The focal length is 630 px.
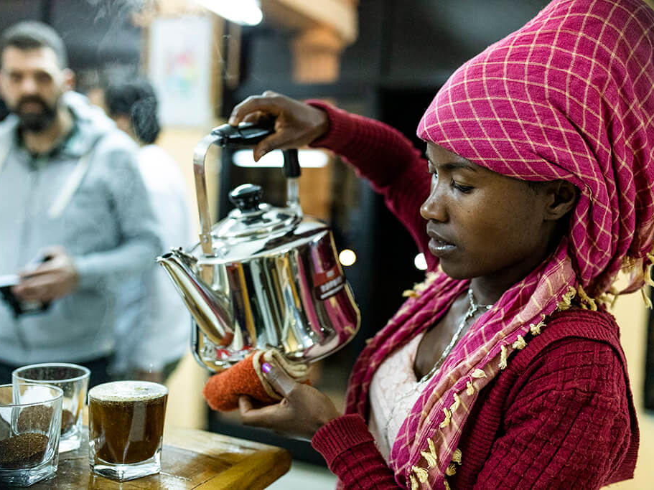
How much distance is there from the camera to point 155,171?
7.39ft

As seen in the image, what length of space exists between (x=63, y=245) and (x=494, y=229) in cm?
152

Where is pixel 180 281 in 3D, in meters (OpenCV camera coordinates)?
(-0.19, 0.05, 0.80)

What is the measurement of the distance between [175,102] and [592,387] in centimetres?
247

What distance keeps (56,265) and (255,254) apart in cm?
113

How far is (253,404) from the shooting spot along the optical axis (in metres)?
0.87

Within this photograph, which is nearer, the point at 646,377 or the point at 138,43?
the point at 646,377

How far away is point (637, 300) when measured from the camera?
6.76ft

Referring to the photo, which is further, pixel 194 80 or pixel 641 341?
pixel 194 80

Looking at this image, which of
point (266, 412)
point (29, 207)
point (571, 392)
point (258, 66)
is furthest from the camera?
point (258, 66)

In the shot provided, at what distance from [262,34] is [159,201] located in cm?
94

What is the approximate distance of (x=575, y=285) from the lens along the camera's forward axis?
0.79 m

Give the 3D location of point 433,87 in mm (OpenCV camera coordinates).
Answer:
(404, -594, 2368)

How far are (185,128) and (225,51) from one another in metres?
0.38

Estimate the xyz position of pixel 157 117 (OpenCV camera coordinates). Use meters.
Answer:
(-0.72, -0.54, 2.66)

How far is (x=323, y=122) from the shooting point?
105 cm

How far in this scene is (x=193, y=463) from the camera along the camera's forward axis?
79cm

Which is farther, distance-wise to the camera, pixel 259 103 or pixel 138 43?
pixel 138 43

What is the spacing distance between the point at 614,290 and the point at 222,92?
7.50 ft

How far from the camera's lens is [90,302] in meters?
1.92

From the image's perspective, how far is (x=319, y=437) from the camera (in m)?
0.80

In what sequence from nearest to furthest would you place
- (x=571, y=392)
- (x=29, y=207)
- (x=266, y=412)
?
1. (x=571, y=392)
2. (x=266, y=412)
3. (x=29, y=207)

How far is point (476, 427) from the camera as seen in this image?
0.75 m
